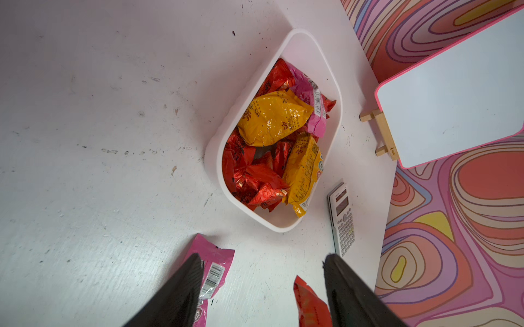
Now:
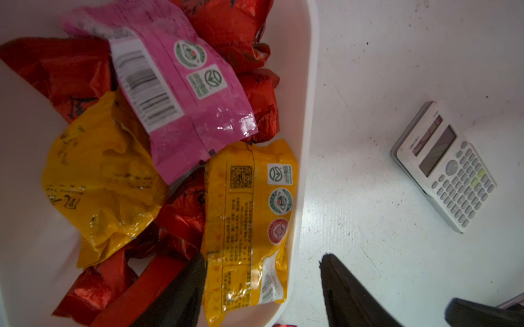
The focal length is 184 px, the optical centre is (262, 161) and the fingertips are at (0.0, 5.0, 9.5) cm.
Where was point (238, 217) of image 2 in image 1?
[310, 161]
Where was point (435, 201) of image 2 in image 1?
[336, 232]
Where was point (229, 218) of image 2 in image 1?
[308, 160]
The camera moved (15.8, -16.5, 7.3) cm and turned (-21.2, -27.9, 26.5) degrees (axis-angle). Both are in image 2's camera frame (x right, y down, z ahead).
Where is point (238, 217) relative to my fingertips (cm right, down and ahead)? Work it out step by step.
Same point in image 1: (310, 161)
Lens distortion: small
With the camera's turn undone = (310, 161) rotated by (21.2, 27.9, -26.5) degrees = (413, 19)
Disparity in y = 19 − 217 = -198 px
Pixels from centre = 19 − 161 = -142 px
Depth = (focal length × move down − pixels from centre × move ahead) ÷ disparity = (184 × (-16.5) − (-142) × 7.3) ÷ (-198) = (-3036 − (-1036.6)) ÷ (-198) = -1999.4 ÷ (-198) = 10.1 cm
Right of the camera ≈ -1.3 cm
Down from the camera ≈ 2.9 cm
Offset = (right, down, depth) − fingertips = (-1.3, 2.9, 10.1) − (0.0, 5.0, 9.5) = (-1.3, -2.1, 0.6) cm
Between the fingers? maybe
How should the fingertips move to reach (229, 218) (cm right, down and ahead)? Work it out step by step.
Same point in image 1: (308, 160)
Lens distortion: small
With the camera's turn undone = (308, 160) rotated by (21.2, 27.9, -26.5) degrees = (409, 20)
Disparity in y = 20 − 218 = -198 px
Pixels from centre = 20 − 161 = -141 px
Depth = (focal length × move down − pixels from centre × move ahead) ÷ disparity = (184 × (-16.5) − (-141) × 7.3) ÷ (-198) = (-3036 − (-1029.3)) ÷ (-198) = -2006.7 ÷ (-198) = 10.1 cm
Right of the camera ≈ -1.8 cm
Down from the camera ≈ 3.0 cm
Offset = (right, down, depth) − fingertips = (-1.8, 3.0, 10.1) − (0.0, 5.0, 9.5) = (-1.8, -2.0, 0.6) cm
Between the fingers? no
